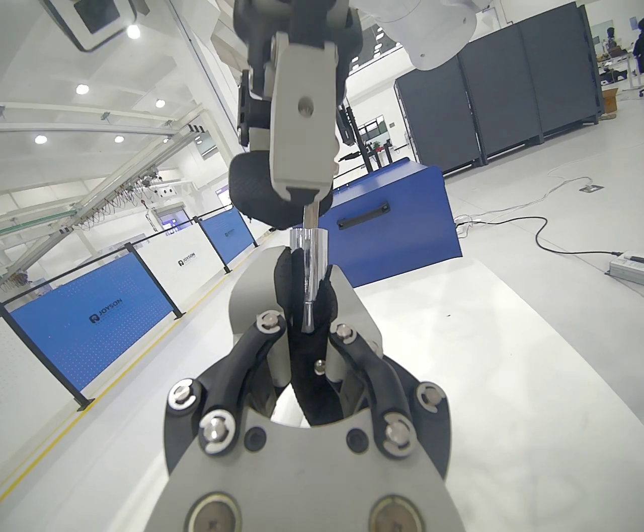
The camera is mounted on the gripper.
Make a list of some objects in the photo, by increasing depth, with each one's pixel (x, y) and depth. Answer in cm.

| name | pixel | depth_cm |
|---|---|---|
| blue metal box | [395, 219] | 62.3 |
| blue partition panel | [83, 325] | 240.8 |
| dark gray partition panel | [499, 80] | 292.2 |
| dark gray partition panel | [434, 106] | 332.2 |
| white partition panel | [182, 261] | 379.2 |
| blue partition panel | [227, 229] | 499.5 |

